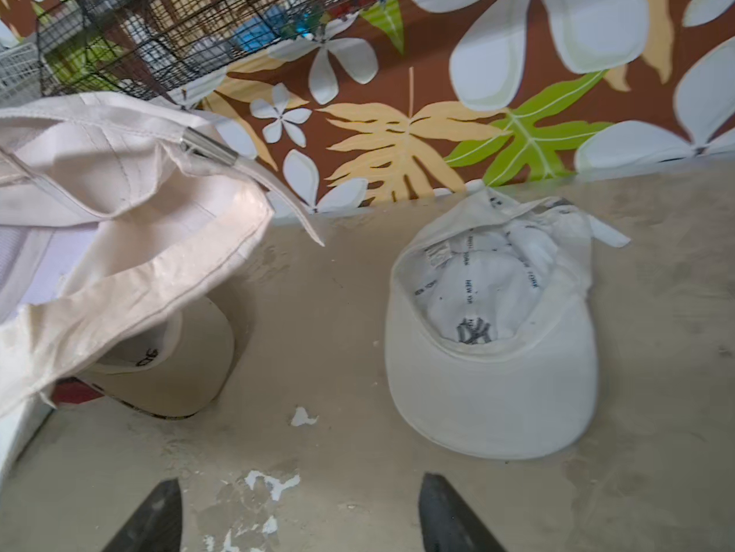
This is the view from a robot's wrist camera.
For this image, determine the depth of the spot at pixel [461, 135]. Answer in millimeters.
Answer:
That's 560 mm.
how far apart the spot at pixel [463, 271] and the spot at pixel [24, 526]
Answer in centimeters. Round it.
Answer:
Looks like 60 cm.
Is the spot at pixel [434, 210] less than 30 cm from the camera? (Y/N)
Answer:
N
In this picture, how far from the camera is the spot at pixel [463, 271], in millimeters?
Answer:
The depth is 458 mm.
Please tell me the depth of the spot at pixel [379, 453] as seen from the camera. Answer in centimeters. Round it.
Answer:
Its depth is about 36 cm.
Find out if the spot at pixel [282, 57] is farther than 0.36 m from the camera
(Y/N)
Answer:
Y
